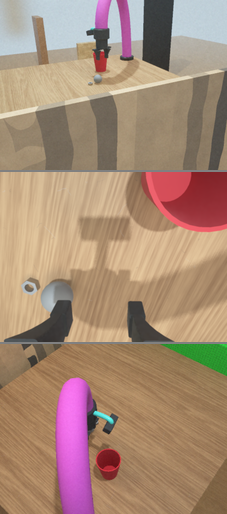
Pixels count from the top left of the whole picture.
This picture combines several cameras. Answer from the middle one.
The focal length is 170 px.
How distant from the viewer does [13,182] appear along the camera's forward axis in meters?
0.18

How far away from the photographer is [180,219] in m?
0.11

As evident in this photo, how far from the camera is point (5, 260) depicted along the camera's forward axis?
0.22m

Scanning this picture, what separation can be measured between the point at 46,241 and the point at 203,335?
0.882 feet

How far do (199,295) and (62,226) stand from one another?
20.7 centimetres

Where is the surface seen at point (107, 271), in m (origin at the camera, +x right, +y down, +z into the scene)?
(-0.008, 0.020, 0.221)

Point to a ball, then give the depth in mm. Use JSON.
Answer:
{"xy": [56, 294], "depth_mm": 194}

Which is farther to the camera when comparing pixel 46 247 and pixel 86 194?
pixel 46 247

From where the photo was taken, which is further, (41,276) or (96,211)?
(41,276)

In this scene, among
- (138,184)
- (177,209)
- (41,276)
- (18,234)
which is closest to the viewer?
(177,209)

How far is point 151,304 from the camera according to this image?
0.784ft

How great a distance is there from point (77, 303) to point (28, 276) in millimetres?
77

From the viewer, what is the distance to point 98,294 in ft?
0.77

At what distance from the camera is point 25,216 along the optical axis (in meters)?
0.20

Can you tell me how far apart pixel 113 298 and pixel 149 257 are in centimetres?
7.7

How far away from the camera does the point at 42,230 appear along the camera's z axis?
203 millimetres

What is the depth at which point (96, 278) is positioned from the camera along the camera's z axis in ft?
0.74

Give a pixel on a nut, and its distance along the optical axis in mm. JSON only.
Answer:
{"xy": [28, 288], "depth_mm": 227}

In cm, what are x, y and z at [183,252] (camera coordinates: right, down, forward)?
(8.9, -0.6, 21.1)
